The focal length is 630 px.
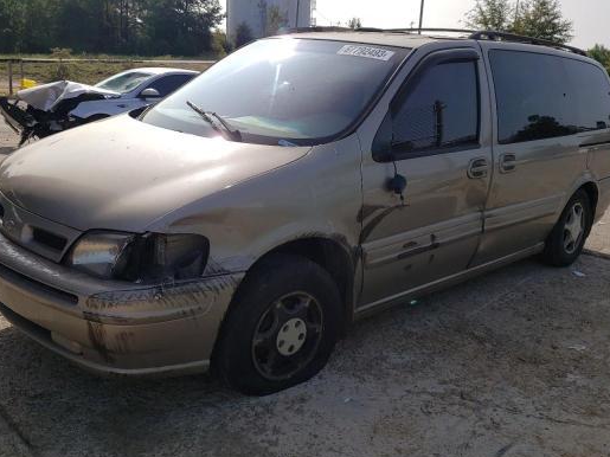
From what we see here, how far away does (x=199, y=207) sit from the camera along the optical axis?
2672 millimetres

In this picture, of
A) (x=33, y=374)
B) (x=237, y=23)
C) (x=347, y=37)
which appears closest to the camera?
(x=33, y=374)

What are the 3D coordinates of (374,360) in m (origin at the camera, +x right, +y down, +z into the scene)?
(0.41, 0.77, 3.64)

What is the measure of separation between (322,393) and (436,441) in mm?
633

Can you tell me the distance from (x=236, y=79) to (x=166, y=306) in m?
1.86

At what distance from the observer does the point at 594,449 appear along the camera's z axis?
2970 millimetres

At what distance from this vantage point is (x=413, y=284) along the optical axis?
3.85 m

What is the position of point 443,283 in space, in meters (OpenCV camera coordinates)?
(0.91, 0.36, 4.11)

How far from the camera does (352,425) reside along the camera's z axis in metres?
2.99

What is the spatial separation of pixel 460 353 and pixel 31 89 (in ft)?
27.0

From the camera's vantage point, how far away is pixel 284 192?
2.94m

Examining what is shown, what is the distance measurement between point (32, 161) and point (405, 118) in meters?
2.02

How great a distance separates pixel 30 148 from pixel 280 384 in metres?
1.93

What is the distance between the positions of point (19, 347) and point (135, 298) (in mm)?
1343

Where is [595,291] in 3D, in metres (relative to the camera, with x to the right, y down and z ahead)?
(2.37, 0.52, 5.07)

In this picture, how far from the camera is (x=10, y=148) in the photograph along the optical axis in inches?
412

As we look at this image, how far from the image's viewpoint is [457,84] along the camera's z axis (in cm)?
392

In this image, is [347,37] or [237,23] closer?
[347,37]

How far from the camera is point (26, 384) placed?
10.3 feet

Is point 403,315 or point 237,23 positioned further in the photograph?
point 237,23

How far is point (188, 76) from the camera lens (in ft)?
35.1

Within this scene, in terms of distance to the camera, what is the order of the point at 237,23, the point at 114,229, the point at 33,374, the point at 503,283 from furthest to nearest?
1. the point at 237,23
2. the point at 503,283
3. the point at 33,374
4. the point at 114,229

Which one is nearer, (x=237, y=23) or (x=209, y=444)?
(x=209, y=444)
